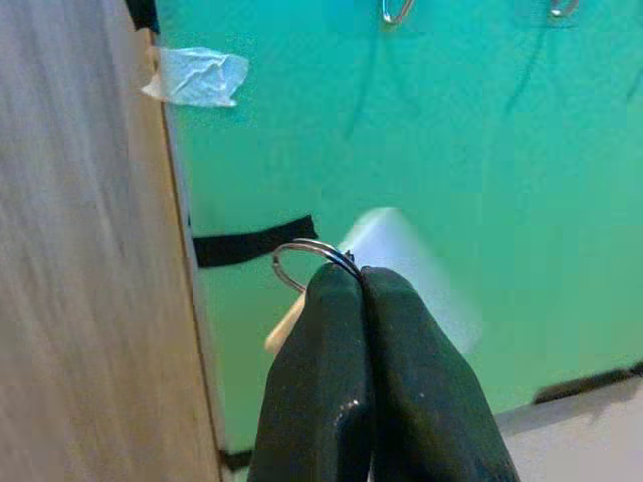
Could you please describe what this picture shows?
A dark gripper holds a metal ring in front of a green surface with pieces of tape on it, beside a wood-grain surface, with a blurry pale object behind the gripper and curved metal pieces at the top edge.
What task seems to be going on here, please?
Handling a metal ring
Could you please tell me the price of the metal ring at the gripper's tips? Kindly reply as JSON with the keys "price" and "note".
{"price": null, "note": "The price can't be told from the photo."}
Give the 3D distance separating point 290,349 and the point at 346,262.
4 centimetres
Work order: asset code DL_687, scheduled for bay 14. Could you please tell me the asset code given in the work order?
The asset code in the work order is DL_687.
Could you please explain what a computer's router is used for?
A router directs data between networks, such as between a home network and the internet.
